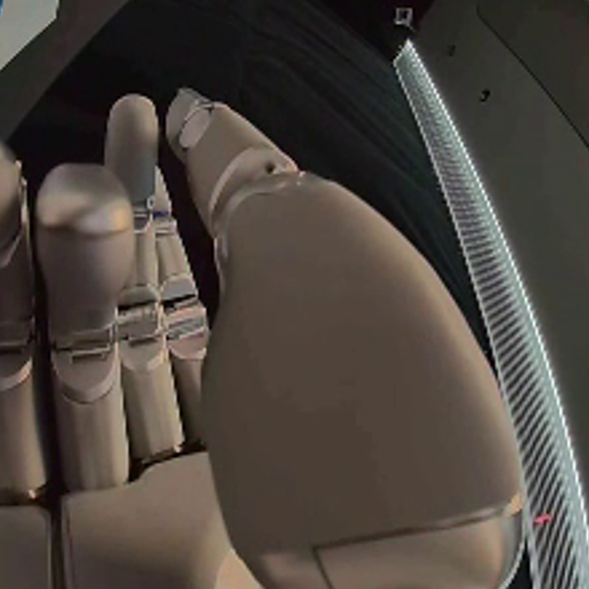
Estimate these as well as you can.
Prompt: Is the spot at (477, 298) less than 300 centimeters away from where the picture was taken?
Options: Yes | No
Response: Yes

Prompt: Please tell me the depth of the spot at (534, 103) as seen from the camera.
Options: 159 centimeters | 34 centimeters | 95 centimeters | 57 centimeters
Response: 159 centimeters

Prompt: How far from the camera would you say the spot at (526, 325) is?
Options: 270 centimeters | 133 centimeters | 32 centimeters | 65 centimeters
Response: 133 centimeters

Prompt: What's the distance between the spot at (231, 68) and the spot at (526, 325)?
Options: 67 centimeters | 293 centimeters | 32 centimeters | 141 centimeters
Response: 141 centimeters

